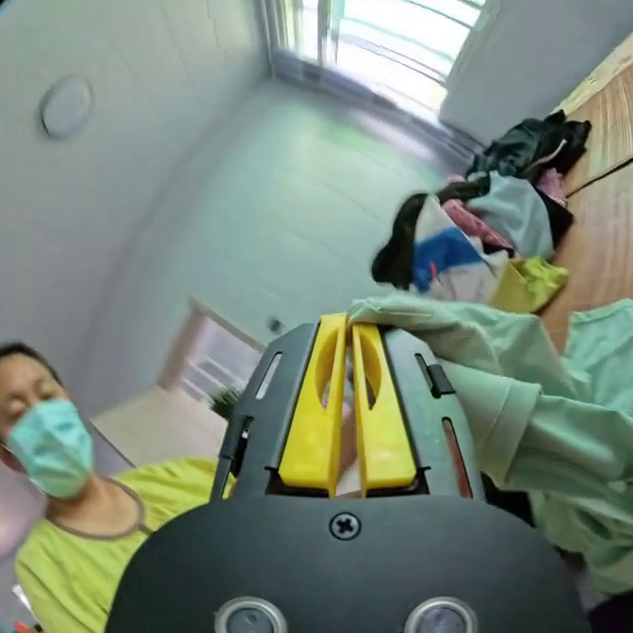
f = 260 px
**Check whether the distance from the camera to the spot at (x=186, y=142) exceeds 6 meters. Write 1 for yes and 0 for no.**
0

**How far does the camera sit from the spot at (x=135, y=274)?**
3.58 meters

**Q: distance between the spot at (x=140, y=192) and the spot at (x=299, y=107)?**
2.63 meters

